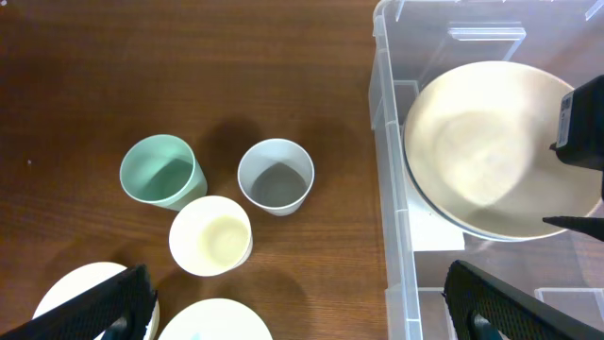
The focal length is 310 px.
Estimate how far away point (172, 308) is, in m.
0.346
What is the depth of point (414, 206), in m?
0.380
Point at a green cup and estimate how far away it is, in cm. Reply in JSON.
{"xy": [162, 179], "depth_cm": 38.1}
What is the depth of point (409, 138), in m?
0.344
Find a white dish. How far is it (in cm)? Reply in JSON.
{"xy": [217, 319], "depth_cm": 33.1}
